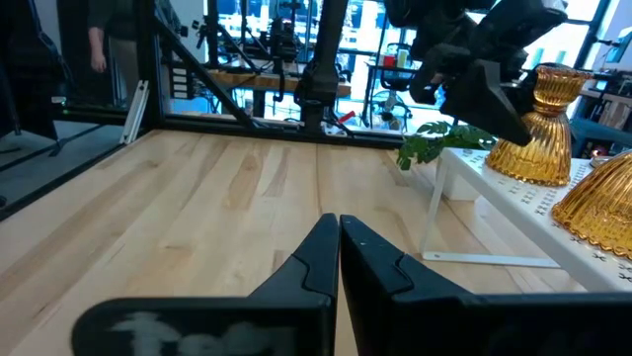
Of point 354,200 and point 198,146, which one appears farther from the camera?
point 198,146

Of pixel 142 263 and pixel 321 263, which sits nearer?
pixel 321 263

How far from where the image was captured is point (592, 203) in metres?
0.198

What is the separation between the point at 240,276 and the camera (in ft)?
1.093

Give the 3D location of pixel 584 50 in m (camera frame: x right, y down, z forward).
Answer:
(2.746, -1.283, 3.250)

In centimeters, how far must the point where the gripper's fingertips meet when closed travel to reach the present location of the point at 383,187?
47.5

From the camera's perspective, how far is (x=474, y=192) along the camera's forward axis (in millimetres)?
537

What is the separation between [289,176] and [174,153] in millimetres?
236

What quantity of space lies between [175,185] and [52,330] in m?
0.271

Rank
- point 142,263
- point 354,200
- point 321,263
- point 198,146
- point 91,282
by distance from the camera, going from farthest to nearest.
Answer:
point 198,146 → point 354,200 → point 142,263 → point 91,282 → point 321,263

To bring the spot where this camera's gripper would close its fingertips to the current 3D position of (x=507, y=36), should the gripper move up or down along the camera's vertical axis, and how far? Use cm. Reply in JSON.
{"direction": "up", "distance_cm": 15.5}

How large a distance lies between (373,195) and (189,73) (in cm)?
50.7

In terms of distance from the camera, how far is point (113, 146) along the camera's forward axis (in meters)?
0.628

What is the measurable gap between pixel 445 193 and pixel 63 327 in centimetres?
53.0

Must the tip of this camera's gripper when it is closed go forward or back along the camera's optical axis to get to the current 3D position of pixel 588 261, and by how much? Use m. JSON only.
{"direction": "forward", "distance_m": 0.062}

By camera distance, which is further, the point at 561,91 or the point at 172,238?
the point at 172,238

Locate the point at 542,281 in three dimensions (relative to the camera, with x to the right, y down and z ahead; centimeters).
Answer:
(26.9, 12.3, 37.6)

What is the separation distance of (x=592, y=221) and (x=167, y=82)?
0.785 metres

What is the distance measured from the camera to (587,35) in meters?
3.186

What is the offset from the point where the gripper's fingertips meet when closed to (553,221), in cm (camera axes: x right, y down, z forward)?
(14.7, 1.1, 10.1)

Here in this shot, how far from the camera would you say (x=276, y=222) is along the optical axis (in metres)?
0.434

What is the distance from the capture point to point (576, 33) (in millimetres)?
3182

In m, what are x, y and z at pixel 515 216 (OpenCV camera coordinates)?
(0.141, 0.027, 0.224)

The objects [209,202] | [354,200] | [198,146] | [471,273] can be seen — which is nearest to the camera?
[471,273]

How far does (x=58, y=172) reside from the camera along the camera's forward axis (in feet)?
1.655

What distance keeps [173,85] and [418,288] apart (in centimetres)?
80.8

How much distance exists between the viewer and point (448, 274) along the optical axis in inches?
14.57
